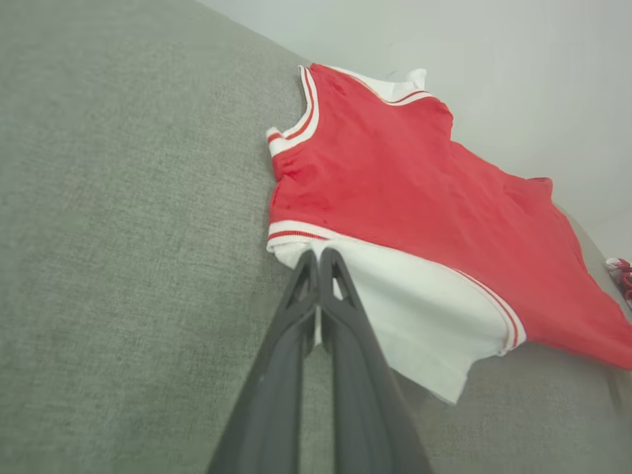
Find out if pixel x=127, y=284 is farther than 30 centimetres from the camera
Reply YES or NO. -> NO
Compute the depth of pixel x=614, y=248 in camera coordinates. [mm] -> 1023 millimetres
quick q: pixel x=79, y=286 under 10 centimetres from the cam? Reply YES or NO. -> NO
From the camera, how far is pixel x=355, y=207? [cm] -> 22.6 centimetres
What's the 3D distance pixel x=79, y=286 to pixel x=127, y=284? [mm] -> 17 millimetres
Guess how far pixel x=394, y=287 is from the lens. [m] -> 0.159 metres
